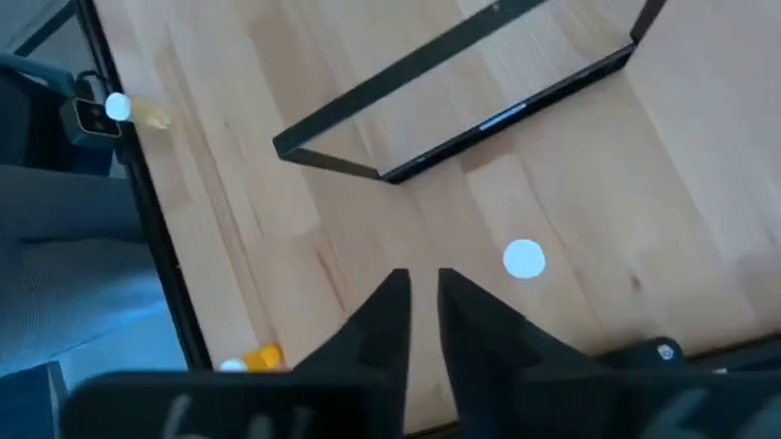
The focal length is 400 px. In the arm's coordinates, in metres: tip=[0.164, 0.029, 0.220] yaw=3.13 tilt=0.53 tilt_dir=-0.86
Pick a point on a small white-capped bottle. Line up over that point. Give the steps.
Small white-capped bottle: at (525, 259)
Going straight down, the gripper lands at: (503, 248)
Gap right in the image ≈ 0.018 m
Gap up in the image ≈ -0.008 m
Image right, in the arm's axes = (cos(yaw), sin(yaw)) = (cos(3.13), sin(3.13)) = (-1.000, 0.012)
Image up, in the arm's axes = (-sin(yaw), cos(yaw)) = (-0.012, -1.000)
Move = gap right × image right + gap up × image up = 0.018 × (-1.000, 0.012) + (-0.008) × (-0.012, -1.000) = (-0.018, 0.008) m
Goal = tip + move = (0.164, 0.029) + (-0.018, 0.008) = (0.146, 0.037) m
Length of the move = √((-0.018)² + 0.008²) = 0.01970 m
Lined up before the move (within 0.02 m)? 0.01970 < 0.02, so yes
